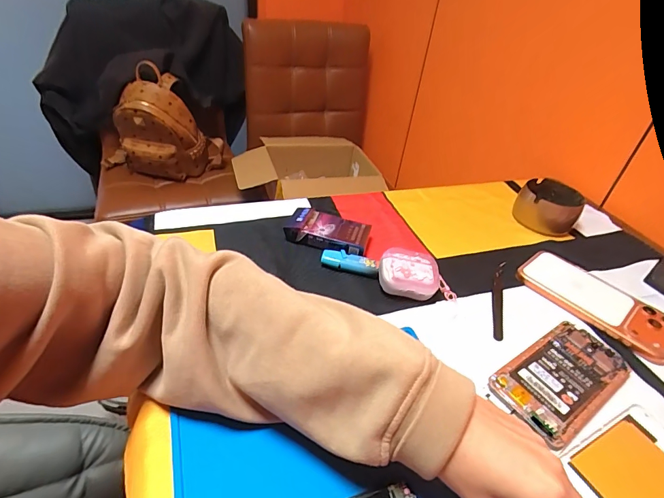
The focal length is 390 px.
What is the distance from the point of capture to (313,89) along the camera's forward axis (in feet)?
4.289

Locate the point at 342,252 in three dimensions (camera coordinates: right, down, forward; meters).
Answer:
(0.013, 0.004, 0.467)

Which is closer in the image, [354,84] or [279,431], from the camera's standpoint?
[279,431]

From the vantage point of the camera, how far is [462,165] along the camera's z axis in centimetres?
158.9

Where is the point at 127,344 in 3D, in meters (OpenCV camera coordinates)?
(-0.141, 0.066, 0.270)

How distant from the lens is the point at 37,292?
228 millimetres

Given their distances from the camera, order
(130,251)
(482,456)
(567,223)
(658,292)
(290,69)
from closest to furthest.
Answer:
(482,456)
(130,251)
(658,292)
(567,223)
(290,69)

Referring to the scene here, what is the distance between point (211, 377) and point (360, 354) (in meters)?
0.111

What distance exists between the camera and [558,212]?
1.838 ft

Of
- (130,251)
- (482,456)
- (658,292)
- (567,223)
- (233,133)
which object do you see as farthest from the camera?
(233,133)

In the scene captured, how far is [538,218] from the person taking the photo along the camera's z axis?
572mm

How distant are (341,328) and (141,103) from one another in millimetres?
986

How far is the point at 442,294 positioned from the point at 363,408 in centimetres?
22.2

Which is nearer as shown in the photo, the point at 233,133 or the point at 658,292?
the point at 658,292

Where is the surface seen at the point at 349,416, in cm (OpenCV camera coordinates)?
(1.1, 10.7, 25.0)

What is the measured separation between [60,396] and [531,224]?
1.955ft

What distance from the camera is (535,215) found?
572mm

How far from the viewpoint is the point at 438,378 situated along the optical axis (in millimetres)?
247

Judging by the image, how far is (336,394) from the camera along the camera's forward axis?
0.249 metres

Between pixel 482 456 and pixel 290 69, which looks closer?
pixel 482 456

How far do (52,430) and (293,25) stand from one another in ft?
3.498

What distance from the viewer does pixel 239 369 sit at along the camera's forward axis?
27.9 centimetres

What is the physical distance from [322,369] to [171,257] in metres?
0.138
